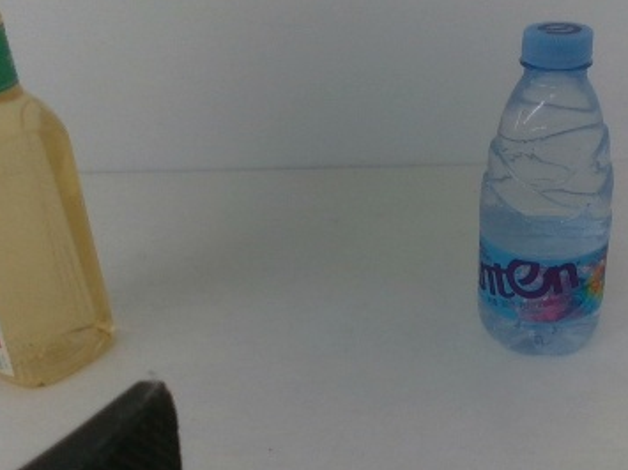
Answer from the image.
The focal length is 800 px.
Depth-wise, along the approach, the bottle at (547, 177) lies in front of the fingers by 25.1 centimetres.
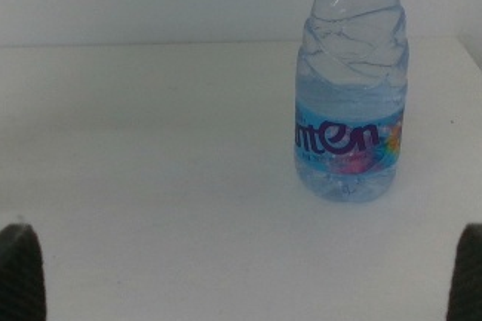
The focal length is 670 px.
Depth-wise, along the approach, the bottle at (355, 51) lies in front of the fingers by 25.0 centimetres.
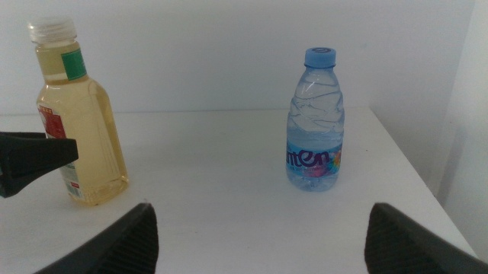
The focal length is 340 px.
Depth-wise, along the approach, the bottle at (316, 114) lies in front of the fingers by 25.1 centimetres.
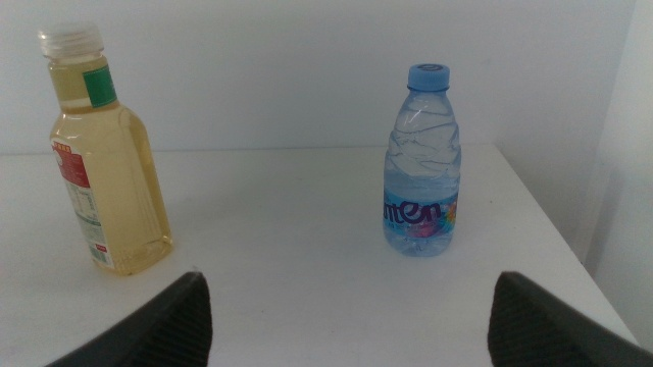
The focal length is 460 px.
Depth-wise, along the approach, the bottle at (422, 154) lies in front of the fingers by 25.0 centimetres.
